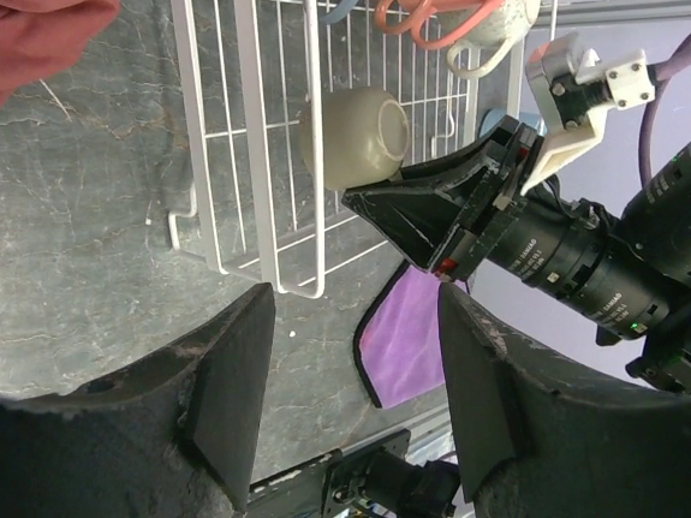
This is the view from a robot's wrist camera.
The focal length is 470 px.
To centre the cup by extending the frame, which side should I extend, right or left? right
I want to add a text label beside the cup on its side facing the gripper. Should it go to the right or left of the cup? left
